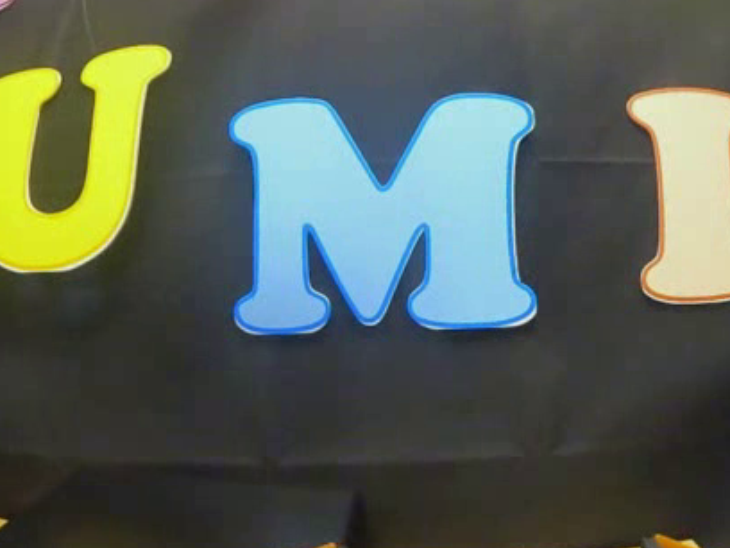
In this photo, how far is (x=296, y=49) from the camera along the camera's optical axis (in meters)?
0.66

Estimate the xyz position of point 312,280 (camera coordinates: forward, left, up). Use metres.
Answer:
(0.656, 0.061, -0.008)

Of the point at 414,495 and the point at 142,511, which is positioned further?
the point at 414,495

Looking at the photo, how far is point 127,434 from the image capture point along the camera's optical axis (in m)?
0.68

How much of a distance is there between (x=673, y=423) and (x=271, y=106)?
2.180 ft

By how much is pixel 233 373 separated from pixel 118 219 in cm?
25.8

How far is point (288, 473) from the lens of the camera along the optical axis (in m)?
0.66

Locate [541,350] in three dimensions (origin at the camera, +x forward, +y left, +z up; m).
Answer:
(0.636, -0.203, -0.100)

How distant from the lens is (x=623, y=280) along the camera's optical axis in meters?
0.63

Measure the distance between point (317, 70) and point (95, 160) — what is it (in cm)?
30.7

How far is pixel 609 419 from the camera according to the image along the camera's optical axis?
2.061ft

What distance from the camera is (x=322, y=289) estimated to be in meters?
0.66

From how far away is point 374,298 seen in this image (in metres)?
0.65

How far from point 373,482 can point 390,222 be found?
351mm

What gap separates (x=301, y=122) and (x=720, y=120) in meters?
0.53

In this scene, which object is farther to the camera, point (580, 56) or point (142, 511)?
point (580, 56)

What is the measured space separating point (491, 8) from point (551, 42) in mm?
92

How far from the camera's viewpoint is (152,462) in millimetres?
678

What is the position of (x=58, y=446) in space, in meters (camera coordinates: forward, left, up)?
(0.688, 0.443, -0.255)

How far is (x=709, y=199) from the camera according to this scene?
0.61 metres
